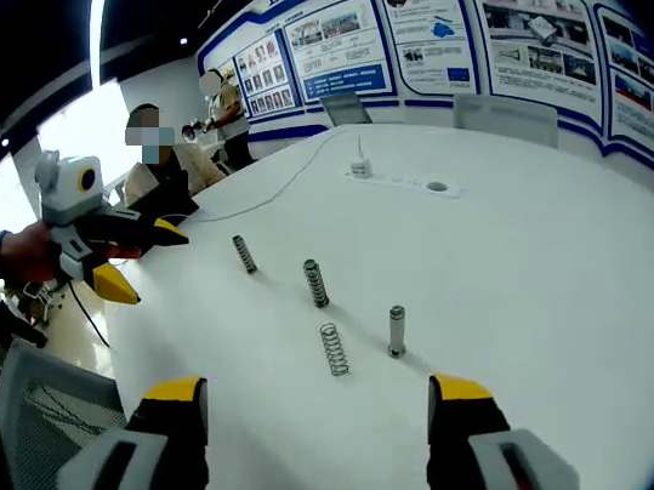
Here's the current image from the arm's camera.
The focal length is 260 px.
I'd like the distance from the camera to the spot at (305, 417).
Close to 6.8 inches.

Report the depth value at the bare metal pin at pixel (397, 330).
7.2 inches.

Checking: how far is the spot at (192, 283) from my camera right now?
Estimated at 14.2 inches.

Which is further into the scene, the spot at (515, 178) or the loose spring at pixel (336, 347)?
the spot at (515, 178)

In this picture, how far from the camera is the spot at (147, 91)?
117.4 inches from the camera.

